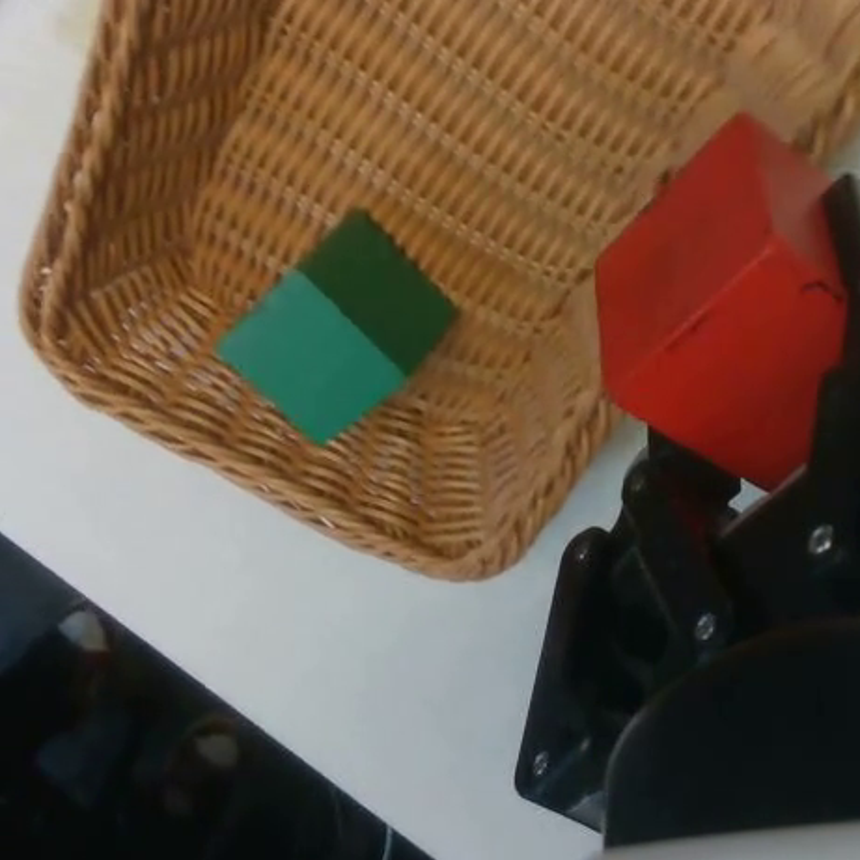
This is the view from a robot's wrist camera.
grip width for the green cube (inches): 2.7
line length the green cube at 334,340 to the basket at 504,131 (inches): 3.4
